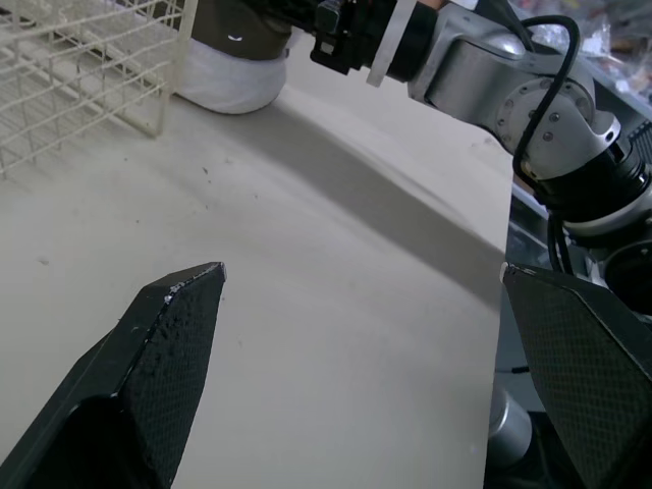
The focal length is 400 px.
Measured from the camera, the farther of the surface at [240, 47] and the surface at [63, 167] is the surface at [240, 47].
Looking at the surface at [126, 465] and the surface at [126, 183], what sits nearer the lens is the surface at [126, 465].
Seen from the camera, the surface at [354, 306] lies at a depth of 0.21 metres.
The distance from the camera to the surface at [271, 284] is 0.19 metres.
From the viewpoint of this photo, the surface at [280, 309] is 0.19 metres away.
